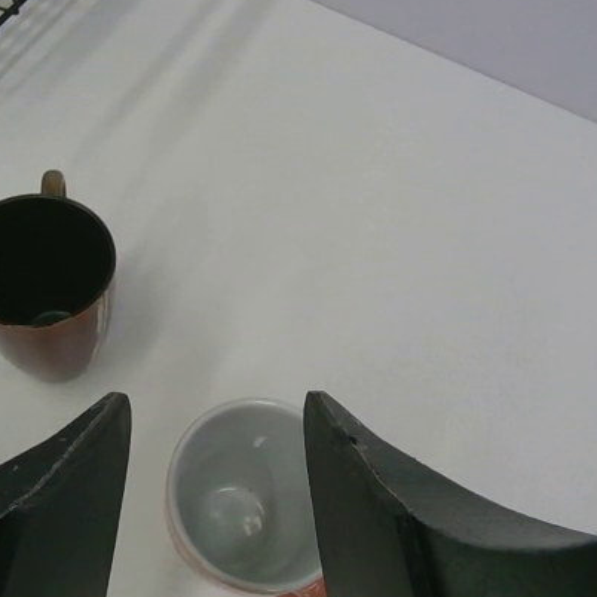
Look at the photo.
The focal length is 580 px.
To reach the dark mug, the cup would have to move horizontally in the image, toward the left.
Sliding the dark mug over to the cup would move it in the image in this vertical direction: down.
